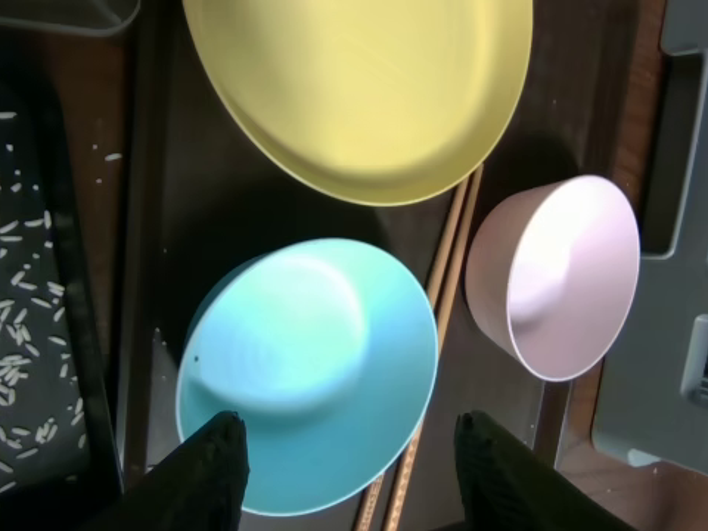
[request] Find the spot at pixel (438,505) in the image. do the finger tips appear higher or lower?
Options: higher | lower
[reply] higher
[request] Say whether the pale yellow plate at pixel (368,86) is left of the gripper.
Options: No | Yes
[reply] No
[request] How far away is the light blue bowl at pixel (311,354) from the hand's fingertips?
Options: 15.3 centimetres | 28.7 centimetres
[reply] 15.3 centimetres
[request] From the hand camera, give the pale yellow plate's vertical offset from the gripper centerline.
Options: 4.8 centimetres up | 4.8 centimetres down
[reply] 4.8 centimetres up
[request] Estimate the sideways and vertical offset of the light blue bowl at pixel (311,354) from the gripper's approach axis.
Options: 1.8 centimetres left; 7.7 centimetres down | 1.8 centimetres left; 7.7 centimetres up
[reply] 1.8 centimetres left; 7.7 centimetres down
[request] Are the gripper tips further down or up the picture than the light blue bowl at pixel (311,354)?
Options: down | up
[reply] down
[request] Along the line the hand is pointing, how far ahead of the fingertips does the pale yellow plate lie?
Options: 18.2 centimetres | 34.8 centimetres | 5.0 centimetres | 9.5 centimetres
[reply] 18.2 centimetres
